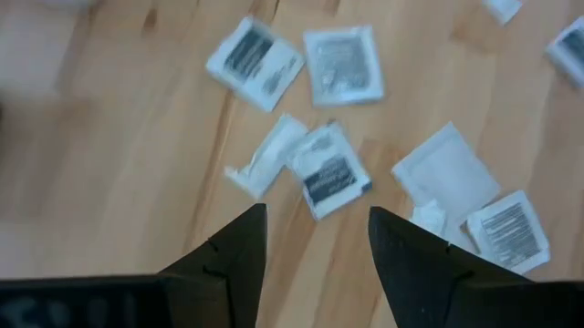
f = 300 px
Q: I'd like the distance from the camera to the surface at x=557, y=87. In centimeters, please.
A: about 22.9cm
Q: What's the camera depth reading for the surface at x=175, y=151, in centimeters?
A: about 20.5cm
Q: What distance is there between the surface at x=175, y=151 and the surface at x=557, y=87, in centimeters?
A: about 29.4cm
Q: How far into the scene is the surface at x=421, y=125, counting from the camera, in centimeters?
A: about 21.9cm
